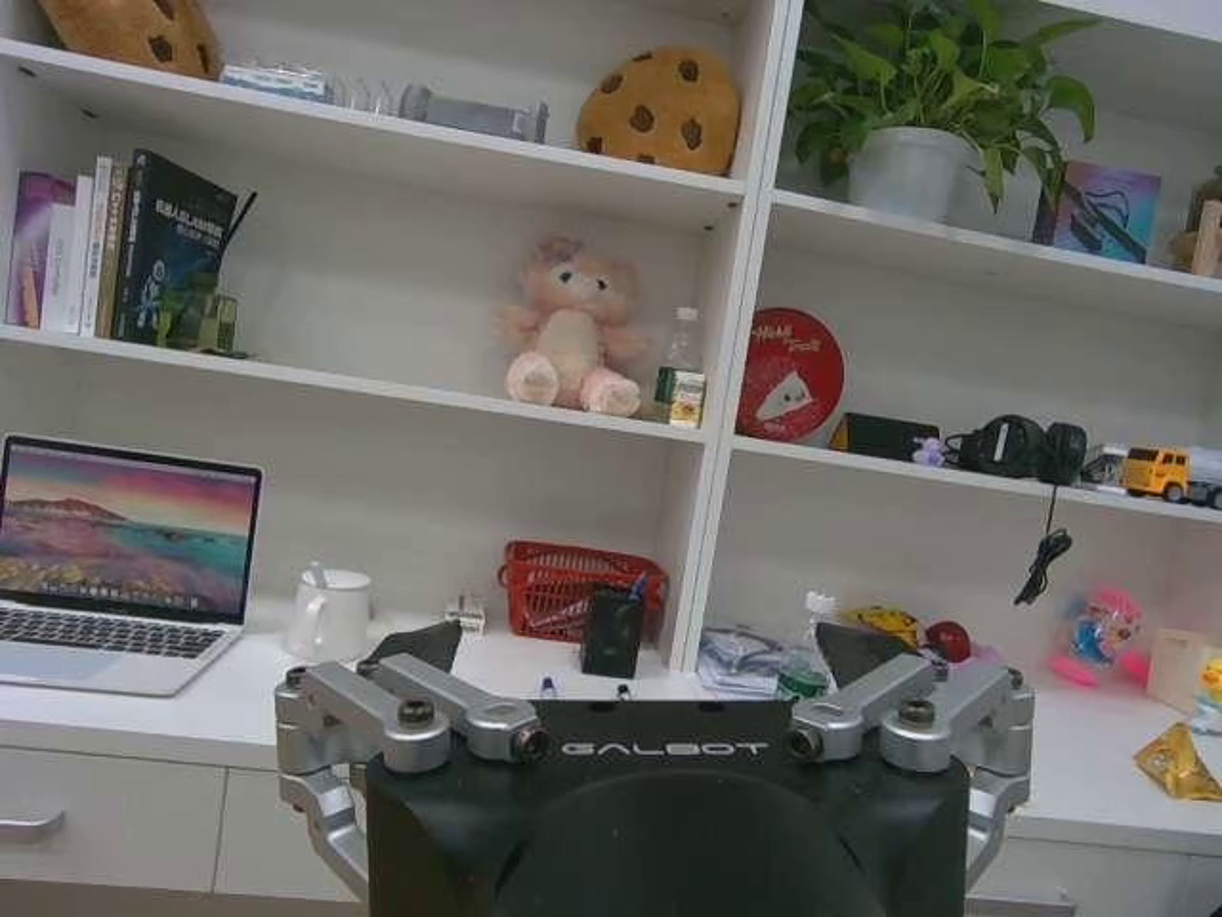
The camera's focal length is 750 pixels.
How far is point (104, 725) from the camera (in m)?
0.67
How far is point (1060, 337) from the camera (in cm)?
134.2
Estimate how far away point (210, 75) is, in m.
1.11
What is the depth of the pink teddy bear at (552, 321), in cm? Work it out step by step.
True span ≈ 21.1 cm
Edges: (502, 315), (639, 333)
Span in the image = √((639 - 502)² + (333 - 315)²) = 138 px
Depth = focal length × true span / span in the image = 750 × 21.1 / 138 = 114.7 cm
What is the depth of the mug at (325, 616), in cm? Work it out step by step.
True span ≈ 8.7 cm
Edges: (294, 616), (369, 616)
Span in the image = 369 - 294 = 75 px
Depth = focal length × true span / span in the image = 750 × 8.7 / 75 = 87.0 cm
